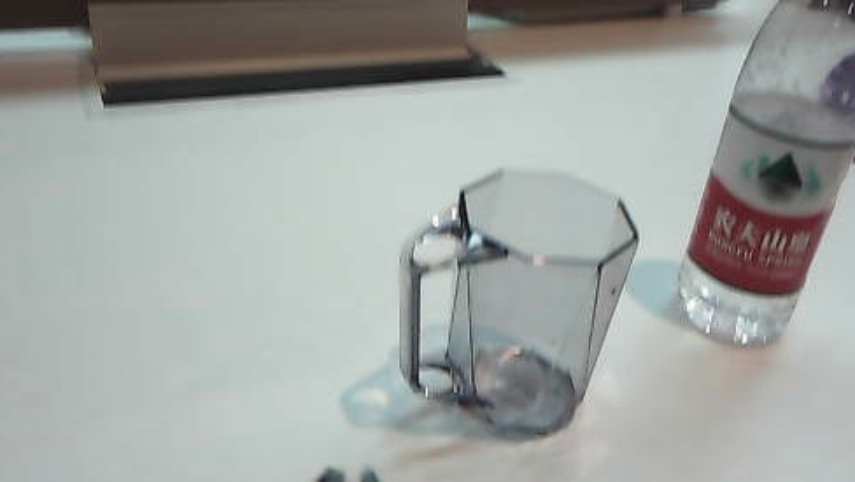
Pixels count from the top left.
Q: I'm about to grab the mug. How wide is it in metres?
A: That'd be about 0.10 m.
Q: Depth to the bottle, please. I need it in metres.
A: That's 0.39 m.
